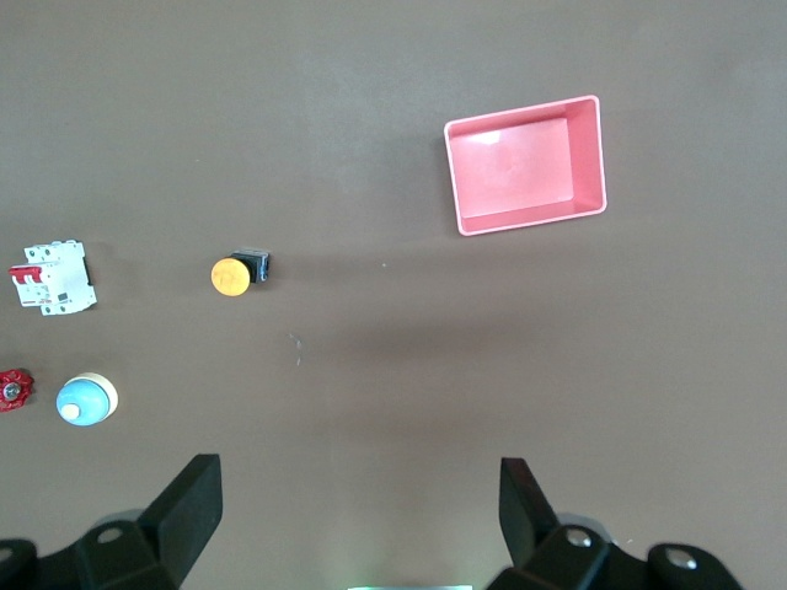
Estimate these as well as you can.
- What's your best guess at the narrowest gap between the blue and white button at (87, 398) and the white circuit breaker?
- 8.4 centimeters.
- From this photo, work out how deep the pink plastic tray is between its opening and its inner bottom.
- 6.5 centimeters.
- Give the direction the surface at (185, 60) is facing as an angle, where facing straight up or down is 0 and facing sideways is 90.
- 0 deg.
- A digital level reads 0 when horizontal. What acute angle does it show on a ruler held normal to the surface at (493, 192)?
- 89 deg.
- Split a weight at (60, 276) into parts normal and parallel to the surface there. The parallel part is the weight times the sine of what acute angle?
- 77 deg.
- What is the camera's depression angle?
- 76 deg.
